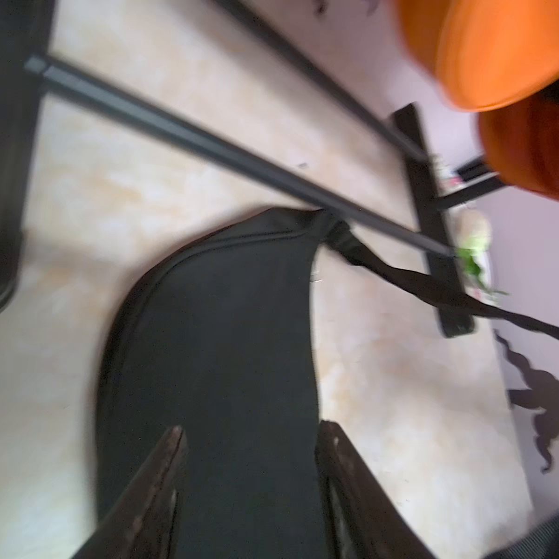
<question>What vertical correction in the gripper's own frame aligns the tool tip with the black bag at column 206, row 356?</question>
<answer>down by 4.4cm</answer>
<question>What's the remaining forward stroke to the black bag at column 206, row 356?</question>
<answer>8.7cm</answer>
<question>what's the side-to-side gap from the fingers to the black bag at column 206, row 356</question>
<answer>left by 2.6cm</answer>
